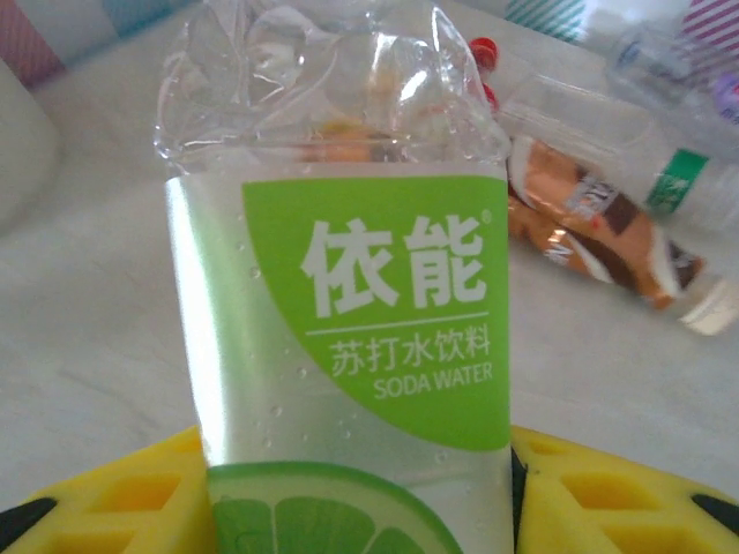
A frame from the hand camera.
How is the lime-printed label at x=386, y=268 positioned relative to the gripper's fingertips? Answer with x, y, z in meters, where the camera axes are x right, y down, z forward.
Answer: (0.002, -0.036, -0.030)
